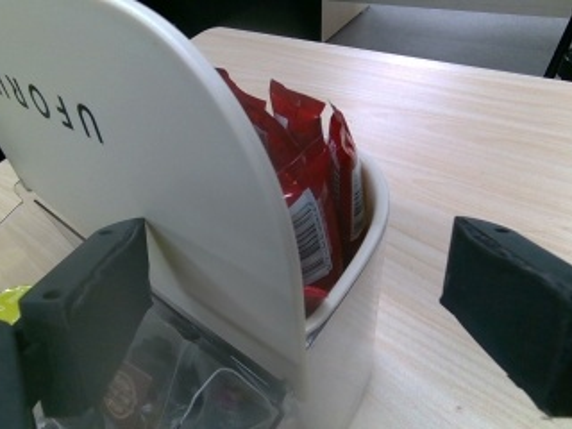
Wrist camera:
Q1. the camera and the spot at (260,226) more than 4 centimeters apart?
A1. Yes.

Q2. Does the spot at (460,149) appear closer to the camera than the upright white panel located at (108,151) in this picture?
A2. No.

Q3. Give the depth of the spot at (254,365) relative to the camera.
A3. About 11.3 centimeters.

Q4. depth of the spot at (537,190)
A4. About 28.6 centimeters.

